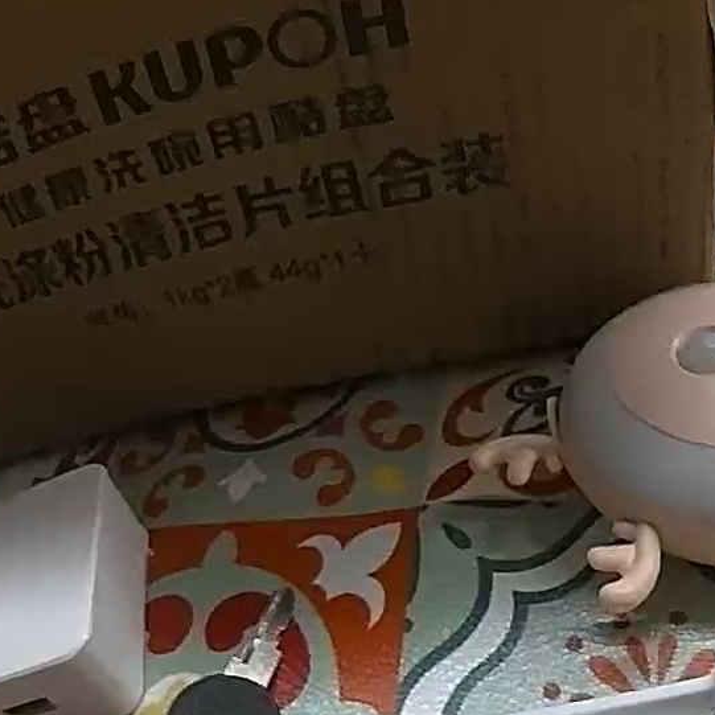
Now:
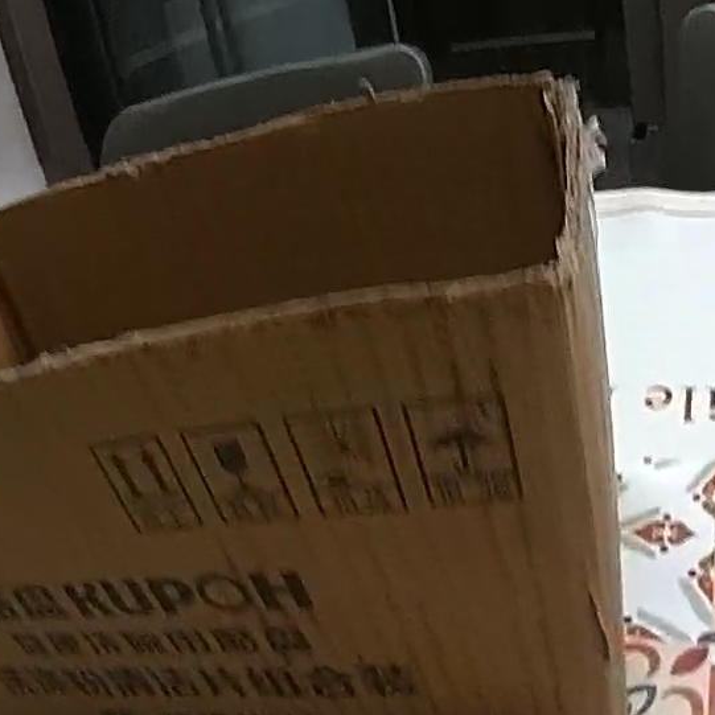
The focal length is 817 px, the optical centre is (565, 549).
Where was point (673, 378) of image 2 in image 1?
hidden
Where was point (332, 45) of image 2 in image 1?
out of view
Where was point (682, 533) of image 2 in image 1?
hidden
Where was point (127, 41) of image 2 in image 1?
out of view
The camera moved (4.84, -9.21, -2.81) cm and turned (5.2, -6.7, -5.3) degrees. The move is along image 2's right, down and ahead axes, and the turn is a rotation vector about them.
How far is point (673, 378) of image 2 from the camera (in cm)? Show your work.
Same point in image 1: hidden, so can't triangulate
Estimated depth ≈ 35.9 cm
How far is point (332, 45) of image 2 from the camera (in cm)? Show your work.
Same point in image 1: out of view, so can't triangulate
Estimated depth ≈ 127.8 cm
